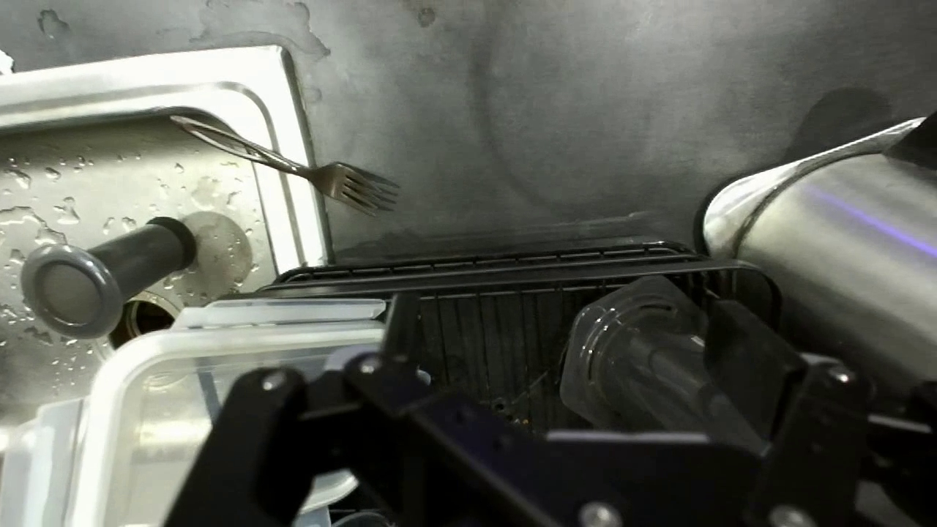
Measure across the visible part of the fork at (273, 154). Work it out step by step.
Real size ≈ 17.1 cm
Edge pixels: (174, 115), (394, 203)
Size in the image = √((394 − 174)² + (203 − 115)²) = 237 px
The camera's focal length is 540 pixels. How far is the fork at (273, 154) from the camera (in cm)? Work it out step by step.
Depth = focal length × real size ÷ size in the image = 540 × 17.1 ÷ 237 = 39.0 cm
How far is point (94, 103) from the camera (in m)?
0.381
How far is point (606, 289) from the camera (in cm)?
35.0
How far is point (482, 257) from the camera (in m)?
0.370
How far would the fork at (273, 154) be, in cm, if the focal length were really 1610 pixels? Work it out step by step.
Depth = focal length × real size ÷ size in the image = 1610 × 17.1 ÷ 237 = 116.2 cm
